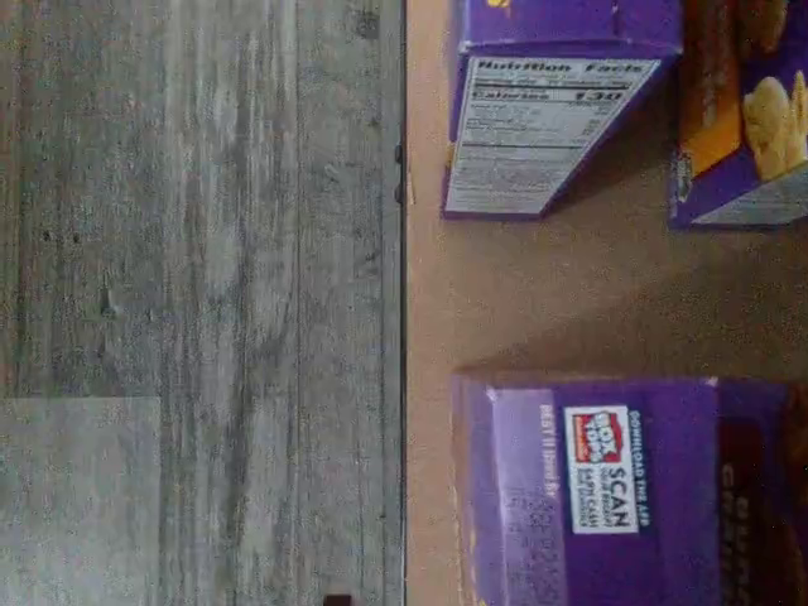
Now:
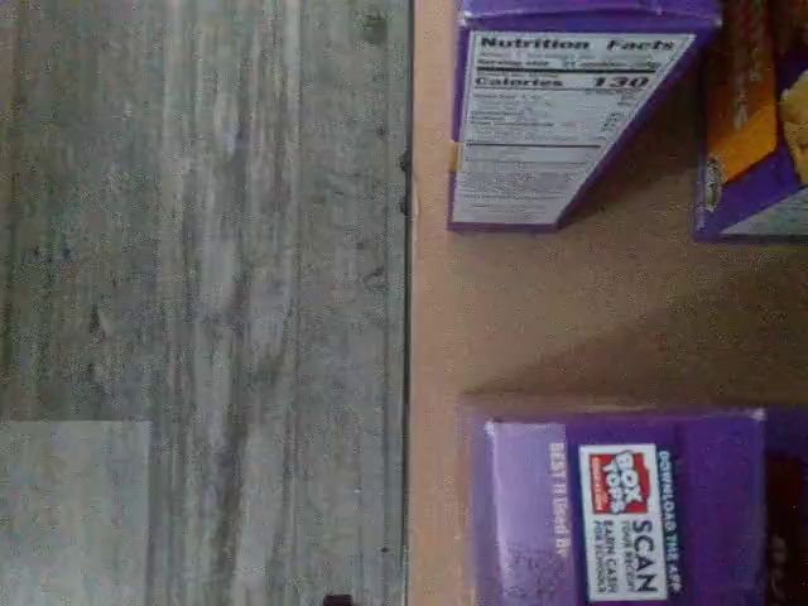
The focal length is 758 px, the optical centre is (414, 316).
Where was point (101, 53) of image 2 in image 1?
[105, 46]
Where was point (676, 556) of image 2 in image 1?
[644, 497]
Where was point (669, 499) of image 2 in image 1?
[639, 451]
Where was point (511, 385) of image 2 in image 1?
[500, 361]
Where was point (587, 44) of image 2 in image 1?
[569, 67]
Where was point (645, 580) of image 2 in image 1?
[619, 516]
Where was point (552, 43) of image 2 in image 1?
[539, 66]
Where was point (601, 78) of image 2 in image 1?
[581, 93]
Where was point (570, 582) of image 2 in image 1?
[558, 518]
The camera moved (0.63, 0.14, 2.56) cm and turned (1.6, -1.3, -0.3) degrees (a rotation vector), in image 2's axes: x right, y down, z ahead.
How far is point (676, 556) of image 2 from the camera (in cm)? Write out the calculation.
Match in image 1: (644, 497)
Lens distortion: small
With the camera's turn undone = (644, 497) rotated by (-1.6, 1.3, 0.3) degrees = (664, 522)
Parallax in y = 522 − 556 = -34 px
Pixels from centre = 522 − 316 = 206 px
Depth = (focal length × move down − pixels from centre × move ahead) ÷ parallax = (758 × 0.14 − 206 × 2.56) ÷ (-34) = (106.12 − 527.36) ÷ (-34) = -421.24 ÷ (-34) = 12.4 cm
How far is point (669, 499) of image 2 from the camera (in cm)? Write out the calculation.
Match in image 1: (639, 451)
Lens distortion: small
With the camera's turn undone = (639, 451) rotated by (-1.6, 1.3, 0.3) degrees = (658, 475)
Parallax in y = 475 − 499 = -24 px
Pixels from centre = 475 − 316 = 159 px
Depth = (focal length × move down − pixels from centre × move ahead) ÷ parallax = (758 × 0.14 − 159 × 2.56) ÷ (-24) = (106.12 − 407.04) ÷ (-24) = -300.92 ÷ (-24) = 12.5 cm
